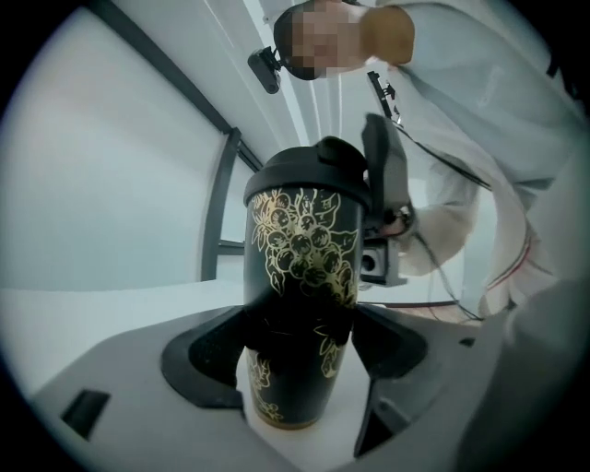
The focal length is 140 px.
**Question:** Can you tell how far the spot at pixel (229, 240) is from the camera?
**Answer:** 108.1 centimeters

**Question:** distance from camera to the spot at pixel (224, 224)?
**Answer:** 102.7 centimeters

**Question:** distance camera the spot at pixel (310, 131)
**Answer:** 120.6 centimeters

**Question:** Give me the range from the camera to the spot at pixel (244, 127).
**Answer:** 94.4 centimeters

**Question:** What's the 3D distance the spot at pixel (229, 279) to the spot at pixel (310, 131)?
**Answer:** 161.6 centimeters

